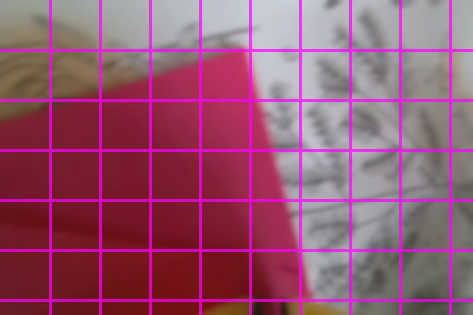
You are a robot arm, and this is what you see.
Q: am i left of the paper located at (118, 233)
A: nope
